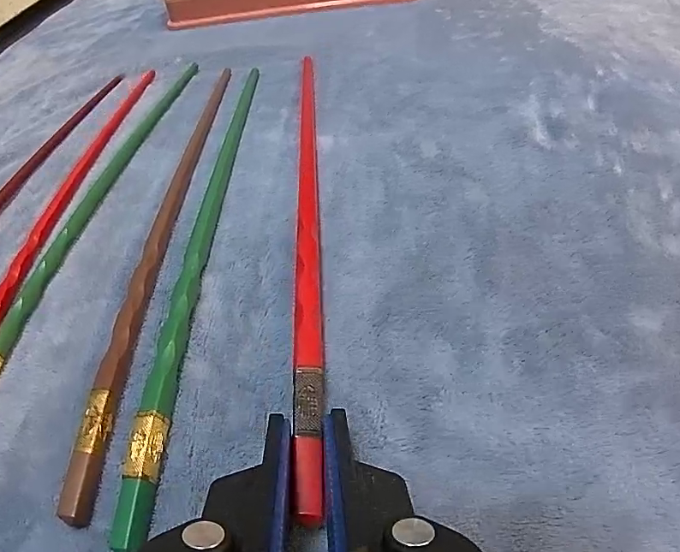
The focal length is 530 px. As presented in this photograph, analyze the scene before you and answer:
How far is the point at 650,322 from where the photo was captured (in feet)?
0.460

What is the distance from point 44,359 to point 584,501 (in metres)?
0.167

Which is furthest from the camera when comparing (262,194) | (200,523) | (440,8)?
(440,8)

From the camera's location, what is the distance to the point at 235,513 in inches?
3.27

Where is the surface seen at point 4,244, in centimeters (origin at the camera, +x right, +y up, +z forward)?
(-14.8, 1.6, 20.2)

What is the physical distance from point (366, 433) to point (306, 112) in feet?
0.506

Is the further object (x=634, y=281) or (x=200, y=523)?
(x=634, y=281)

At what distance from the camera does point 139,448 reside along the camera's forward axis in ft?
0.415

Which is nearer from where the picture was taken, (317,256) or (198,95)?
(317,256)

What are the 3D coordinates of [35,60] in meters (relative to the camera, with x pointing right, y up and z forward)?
(-0.255, 0.188, 0.372)

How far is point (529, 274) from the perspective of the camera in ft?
0.520

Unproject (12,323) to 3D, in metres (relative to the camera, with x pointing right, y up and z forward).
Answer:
(-0.118, -0.016, 0.165)

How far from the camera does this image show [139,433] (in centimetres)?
13.0

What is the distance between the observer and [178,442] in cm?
13.3

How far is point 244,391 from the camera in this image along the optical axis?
14.2cm

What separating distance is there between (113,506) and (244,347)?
5.9 centimetres

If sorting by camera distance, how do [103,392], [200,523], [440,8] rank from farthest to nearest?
1. [440,8]
2. [103,392]
3. [200,523]

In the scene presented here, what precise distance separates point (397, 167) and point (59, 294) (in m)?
0.136

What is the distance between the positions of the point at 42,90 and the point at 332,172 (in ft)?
0.824

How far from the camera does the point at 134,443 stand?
12.8 centimetres

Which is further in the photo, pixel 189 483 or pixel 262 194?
pixel 262 194

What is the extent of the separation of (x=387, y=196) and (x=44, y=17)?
602 millimetres

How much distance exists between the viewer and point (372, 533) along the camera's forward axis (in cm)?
7.9
